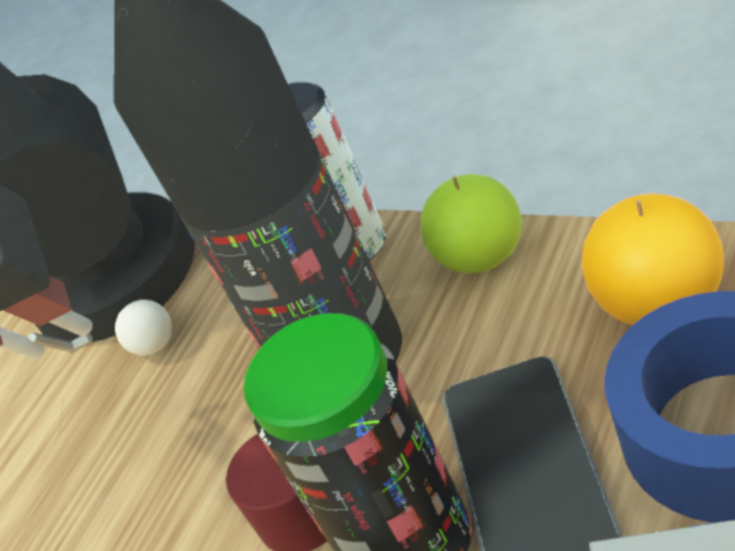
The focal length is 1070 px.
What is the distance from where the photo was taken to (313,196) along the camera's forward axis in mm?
591

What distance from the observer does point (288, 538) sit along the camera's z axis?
0.592m

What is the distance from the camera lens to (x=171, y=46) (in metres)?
0.519

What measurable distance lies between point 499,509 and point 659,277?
0.153 meters

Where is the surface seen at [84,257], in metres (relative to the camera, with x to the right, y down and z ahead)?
(-0.203, -0.013, 0.763)

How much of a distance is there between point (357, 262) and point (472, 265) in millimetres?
91

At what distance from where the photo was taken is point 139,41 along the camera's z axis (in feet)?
1.709

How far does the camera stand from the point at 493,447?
602 mm

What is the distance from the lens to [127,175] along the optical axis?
2.338 m

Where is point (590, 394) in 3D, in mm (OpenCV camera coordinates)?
(128, 68, 617)

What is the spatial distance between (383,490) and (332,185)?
0.639 feet

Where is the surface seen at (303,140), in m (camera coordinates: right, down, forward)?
(-0.035, -0.074, 0.580)

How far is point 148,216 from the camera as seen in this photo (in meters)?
0.838

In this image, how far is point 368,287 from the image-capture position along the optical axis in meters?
0.650

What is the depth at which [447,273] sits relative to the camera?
2.392 feet
